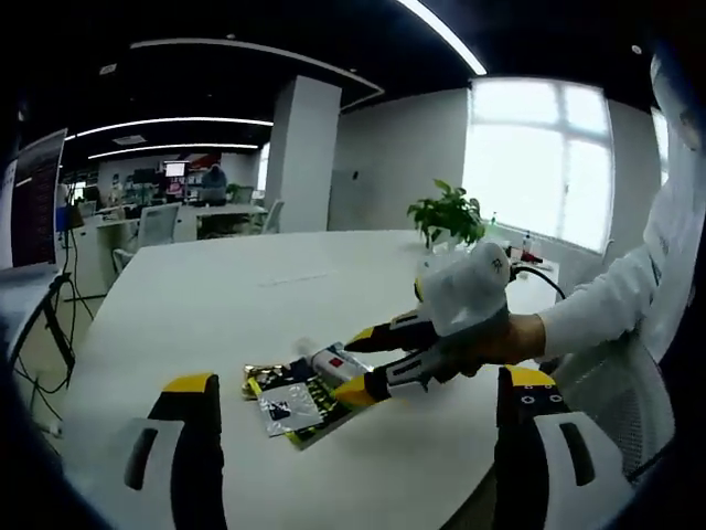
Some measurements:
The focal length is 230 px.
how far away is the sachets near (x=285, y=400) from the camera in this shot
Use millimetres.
233 millimetres.
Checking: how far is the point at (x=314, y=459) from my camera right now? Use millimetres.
I'd say 170 millimetres.
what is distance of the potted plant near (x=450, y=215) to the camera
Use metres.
1.004 metres.
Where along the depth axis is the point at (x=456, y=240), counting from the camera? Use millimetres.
About 1054 millimetres from the camera.
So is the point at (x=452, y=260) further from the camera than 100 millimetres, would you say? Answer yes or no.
Yes
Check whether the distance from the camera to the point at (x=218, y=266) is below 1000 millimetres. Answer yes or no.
Yes
